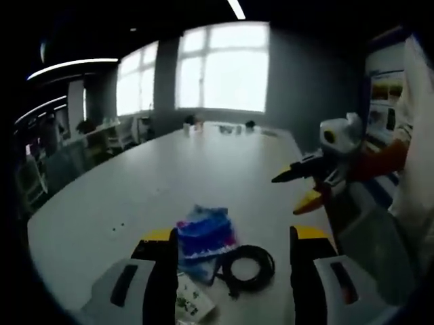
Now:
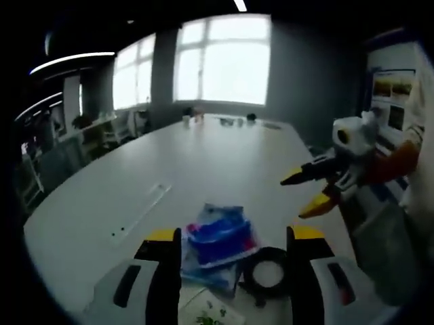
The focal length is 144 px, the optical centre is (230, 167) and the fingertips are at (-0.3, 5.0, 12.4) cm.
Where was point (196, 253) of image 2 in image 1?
[182, 245]
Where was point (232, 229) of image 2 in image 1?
[215, 227]
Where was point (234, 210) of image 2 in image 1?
[220, 211]
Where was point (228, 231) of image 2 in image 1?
[211, 228]
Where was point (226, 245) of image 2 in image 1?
[208, 240]
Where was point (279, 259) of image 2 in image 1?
[258, 257]
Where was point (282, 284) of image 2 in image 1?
[258, 278]
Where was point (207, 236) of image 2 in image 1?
[193, 231]
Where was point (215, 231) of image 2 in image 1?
[200, 228]
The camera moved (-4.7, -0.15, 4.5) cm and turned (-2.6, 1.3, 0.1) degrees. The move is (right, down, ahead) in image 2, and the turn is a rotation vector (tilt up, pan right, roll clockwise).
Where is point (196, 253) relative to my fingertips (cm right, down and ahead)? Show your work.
Same point in image 1: (182, 245)
Lens distortion: too large to triangulate
Depth ≈ 22.7 cm
Right of the camera ≈ -6.3 cm
Down from the camera ≈ 15.9 cm
From the fingertips = (right, down, depth) - fingertips = (-6.3, 15.9, 22.7) - (-0.3, 5.0, 12.4) = (-6.0, 10.9, 10.3) cm
Between the fingers? no
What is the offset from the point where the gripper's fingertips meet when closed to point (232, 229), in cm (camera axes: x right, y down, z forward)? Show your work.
Same point in image 1: (215, 227)
Lens distortion: too large to triangulate
Depth ≈ 26.8 cm
Right of the camera ≈ 0.5 cm
Down from the camera ≈ 12.4 cm
From the fingertips = (right, down, depth) - fingertips = (0.5, 12.4, 26.8) - (-0.3, 5.0, 12.4) = (0.8, 7.4, 14.4) cm
Between the fingers? no
